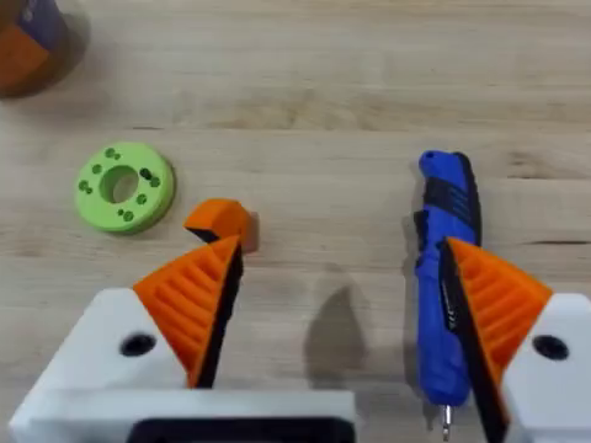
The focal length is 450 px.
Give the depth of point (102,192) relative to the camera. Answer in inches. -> It's roughly 16.5 inches from the lens.
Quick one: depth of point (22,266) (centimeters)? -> The camera is 43.4 centimeters from point (22,266).
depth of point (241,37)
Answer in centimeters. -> It's about 45.5 centimeters away.
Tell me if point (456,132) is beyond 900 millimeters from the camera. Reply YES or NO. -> NO
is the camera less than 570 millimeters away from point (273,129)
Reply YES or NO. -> YES
